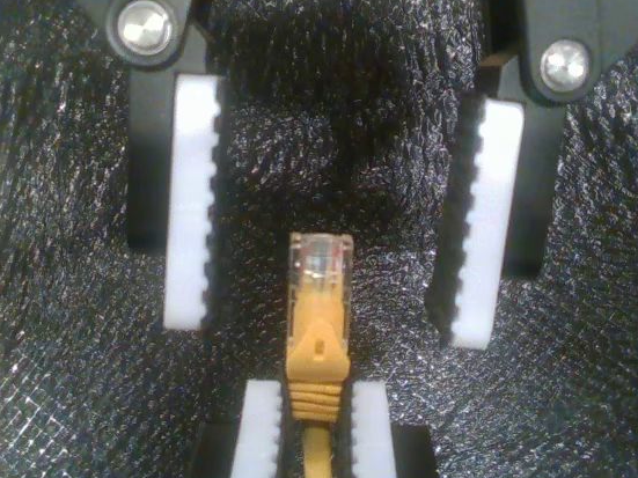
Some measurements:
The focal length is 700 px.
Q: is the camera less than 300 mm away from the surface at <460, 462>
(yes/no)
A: No
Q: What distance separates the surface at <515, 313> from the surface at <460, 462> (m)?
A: About 0.090 m
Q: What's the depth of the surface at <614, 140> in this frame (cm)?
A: About 41.5 cm
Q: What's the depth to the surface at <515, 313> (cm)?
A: About 40.5 cm
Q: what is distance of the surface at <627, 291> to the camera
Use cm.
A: About 40.5 cm
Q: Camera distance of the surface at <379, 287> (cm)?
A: About 40.8 cm
